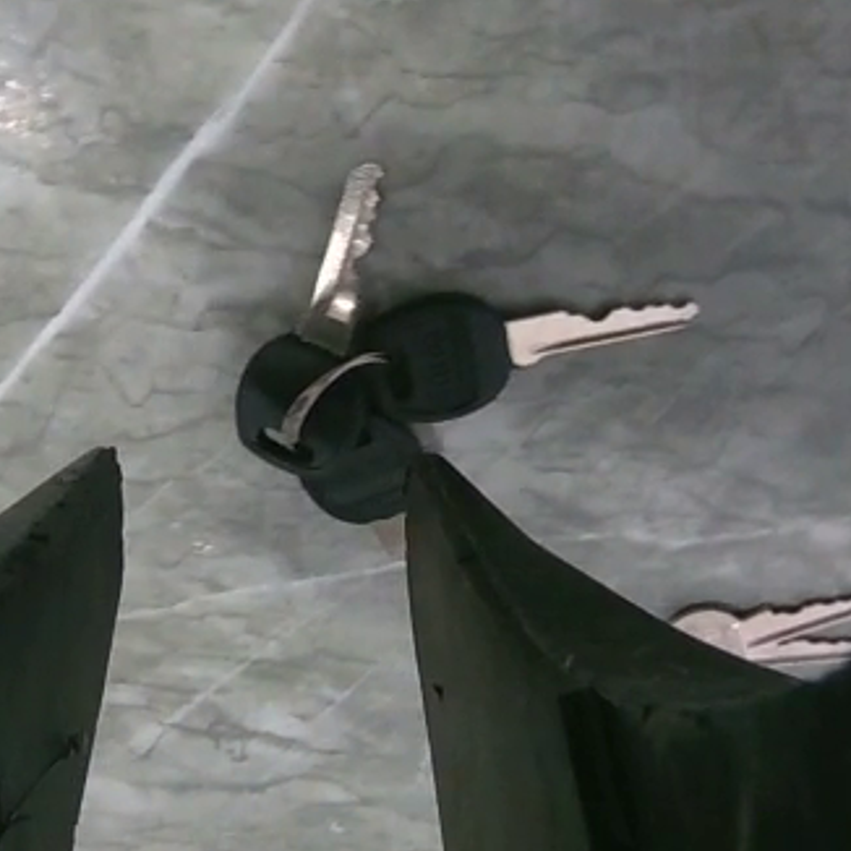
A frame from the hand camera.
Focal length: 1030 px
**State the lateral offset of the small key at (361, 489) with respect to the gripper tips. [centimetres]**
right: 1.7

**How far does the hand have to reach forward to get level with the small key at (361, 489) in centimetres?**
1.6

